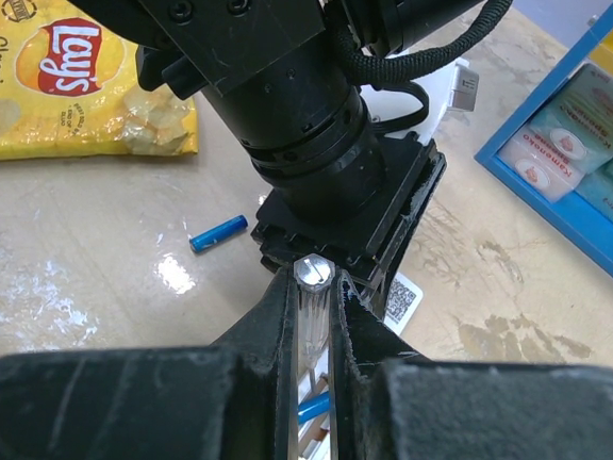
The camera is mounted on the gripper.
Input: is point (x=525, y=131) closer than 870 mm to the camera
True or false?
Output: true
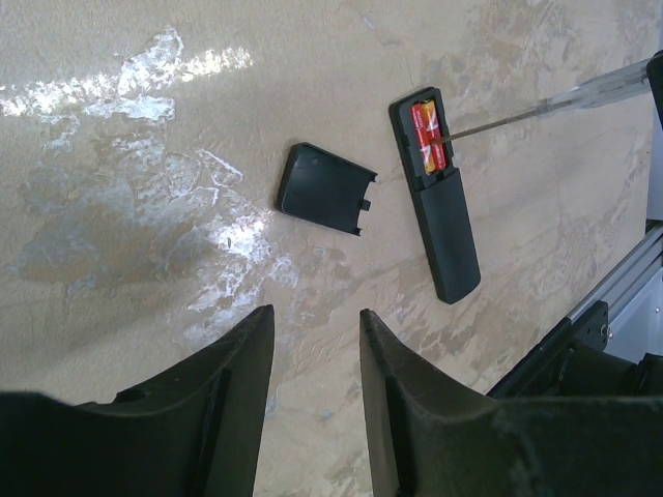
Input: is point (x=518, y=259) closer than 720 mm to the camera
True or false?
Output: true
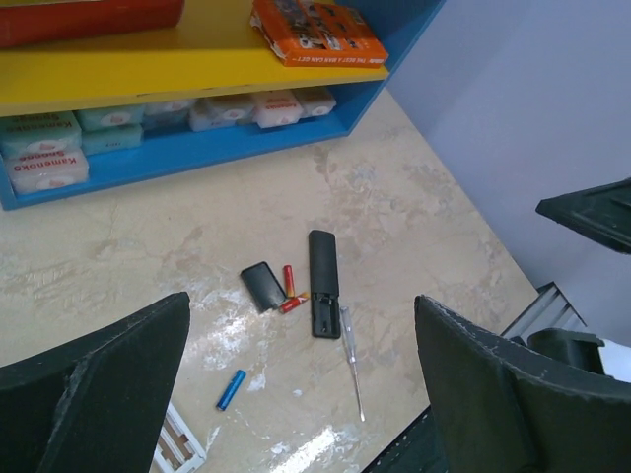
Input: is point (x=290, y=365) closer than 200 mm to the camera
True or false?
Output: false
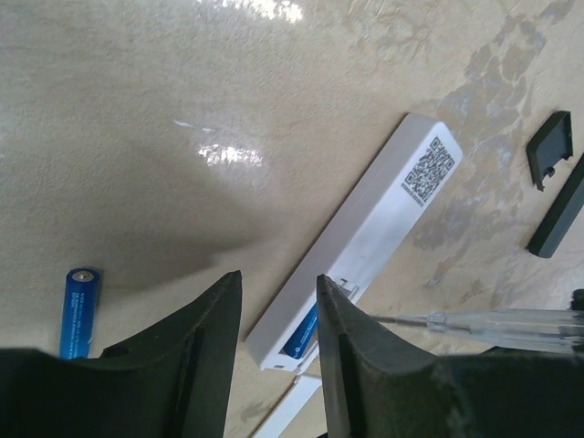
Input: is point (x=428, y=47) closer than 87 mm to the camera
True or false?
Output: false
